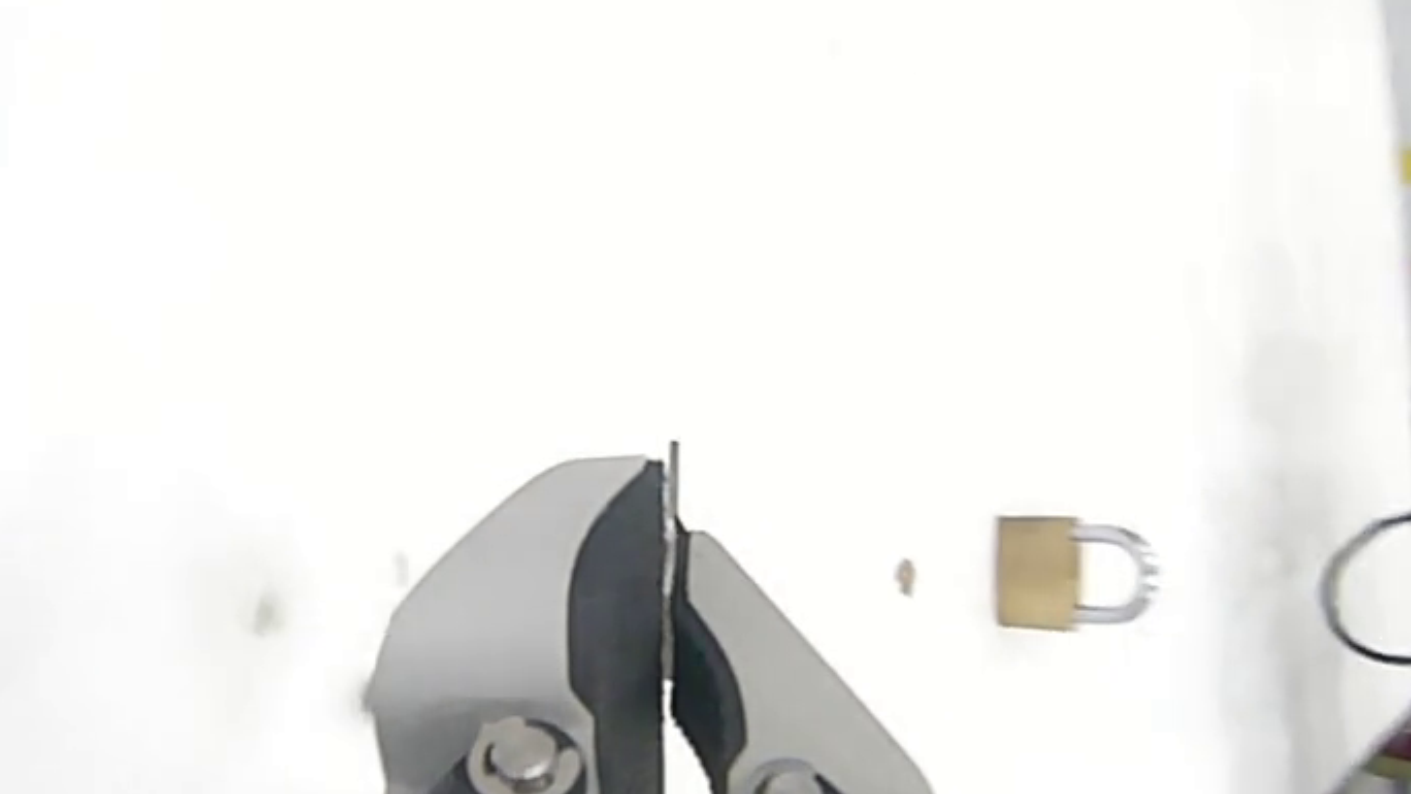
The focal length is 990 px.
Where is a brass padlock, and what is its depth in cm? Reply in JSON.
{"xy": [1034, 553], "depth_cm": 38.5}
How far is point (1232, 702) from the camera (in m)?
0.529
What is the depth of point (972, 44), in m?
0.381
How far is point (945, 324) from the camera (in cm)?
37.5
